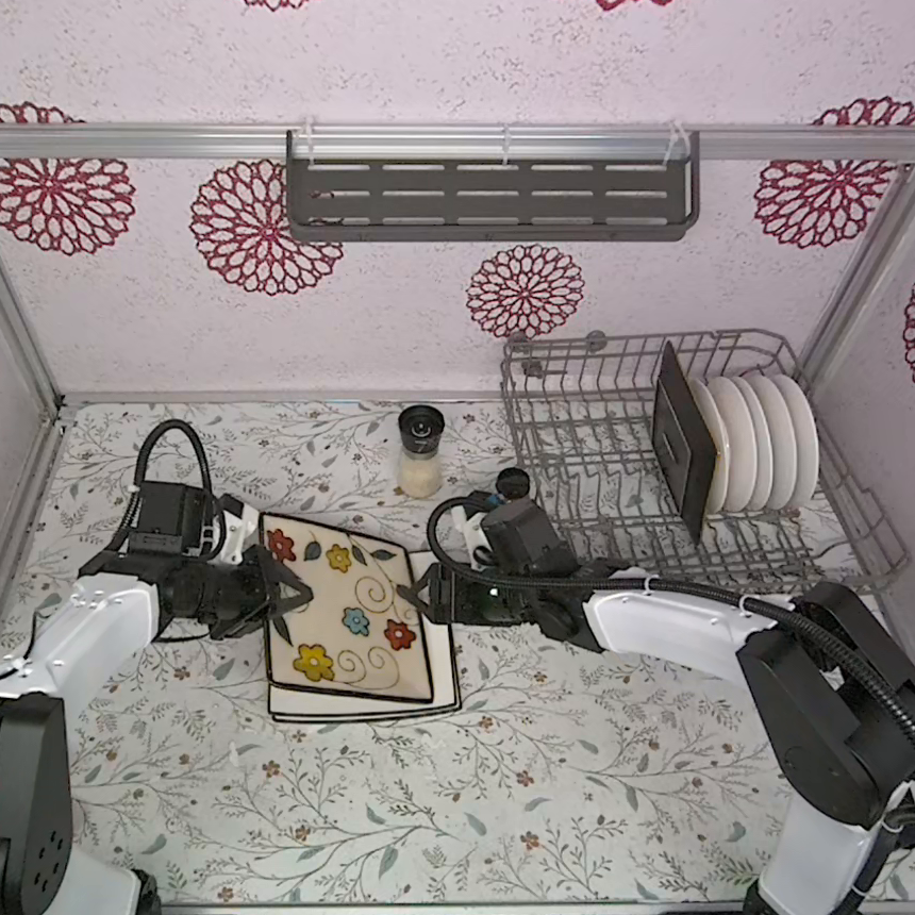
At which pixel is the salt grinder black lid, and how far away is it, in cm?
(422, 427), 104.2 cm
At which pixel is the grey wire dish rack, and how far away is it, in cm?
(580, 402), 123.4 cm
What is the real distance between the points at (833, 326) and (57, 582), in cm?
113.7
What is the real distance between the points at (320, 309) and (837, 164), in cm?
69.9
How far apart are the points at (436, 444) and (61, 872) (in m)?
0.684
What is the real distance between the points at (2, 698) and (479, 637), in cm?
60.9
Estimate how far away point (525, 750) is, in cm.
88.8
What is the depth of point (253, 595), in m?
0.789
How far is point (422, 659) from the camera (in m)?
0.916
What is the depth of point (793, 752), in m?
0.512
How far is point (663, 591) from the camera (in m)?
0.629
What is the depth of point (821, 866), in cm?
58.2
